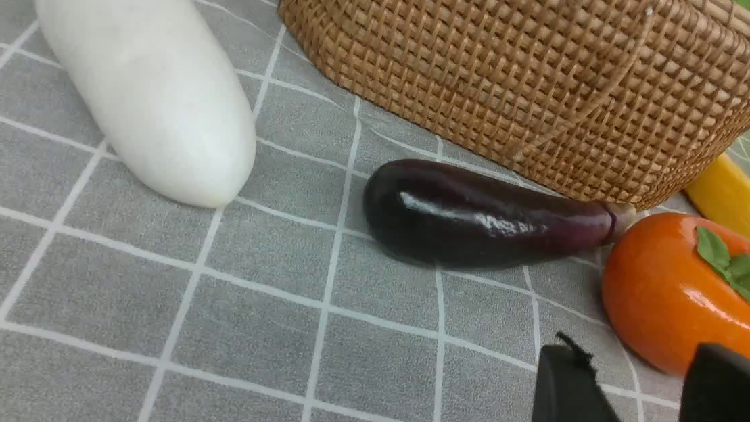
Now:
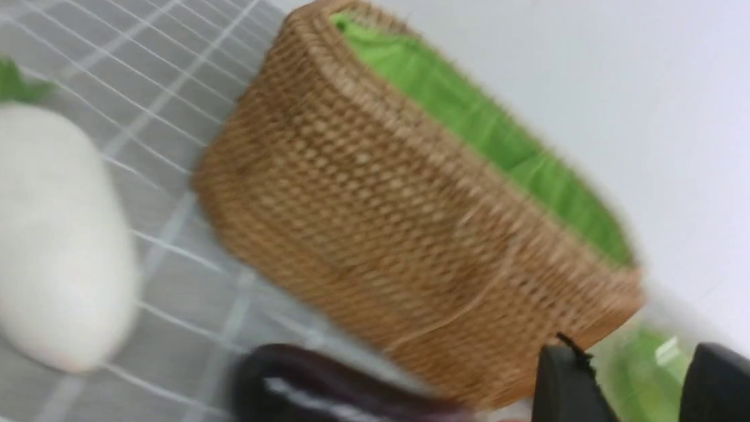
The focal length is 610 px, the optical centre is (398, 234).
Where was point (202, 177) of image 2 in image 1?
[291, 5]
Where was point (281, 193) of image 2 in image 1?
[373, 4]
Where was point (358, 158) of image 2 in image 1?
out of view
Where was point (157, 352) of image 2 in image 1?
[286, 185]
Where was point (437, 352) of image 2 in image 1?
[568, 157]
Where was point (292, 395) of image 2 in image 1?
[430, 207]
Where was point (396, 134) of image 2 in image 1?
out of view
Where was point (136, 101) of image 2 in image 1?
out of view
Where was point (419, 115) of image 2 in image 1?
out of view
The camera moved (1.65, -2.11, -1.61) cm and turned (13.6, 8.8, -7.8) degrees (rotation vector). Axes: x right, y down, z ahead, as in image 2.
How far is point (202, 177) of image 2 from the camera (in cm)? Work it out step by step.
Match in image 1: (291, 5)
Lens distortion: small
Corrected for the turn = (291, 5) rotated by (-13.6, -8.8, 7.8) degrees = (223, 136)
Parallax in y = 136 - 177 = -41 px
Pixels from centre = 136 - 234 = -98 px
Depth = (focal length * move down - pixels from centre * move ahead) / parallax = (610 * (-2.11) - (-98) * (-1.61)) / (-41) = (-1287.1 - 157.78) / (-41) = -1444.88 / (-41) = 35.2 cm
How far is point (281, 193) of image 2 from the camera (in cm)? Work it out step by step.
Match in image 1: (373, 4)
Lens distortion: small
Corrected for the turn = (373, 4) rotated by (-13.6, -8.8, 7.8) degrees = (303, 149)
Parallax in y = 149 - 193 = -44 px
Pixels from centre = 149 - 234 = -85 px
Depth = (focal length * move down - pixels from centre * move ahead) / parallax = (610 * (-2.11) - (-85) * (-1.61)) / (-44) = (-1287.1 - 136.85) / (-44) = -1423.95 / (-44) = 32.4 cm
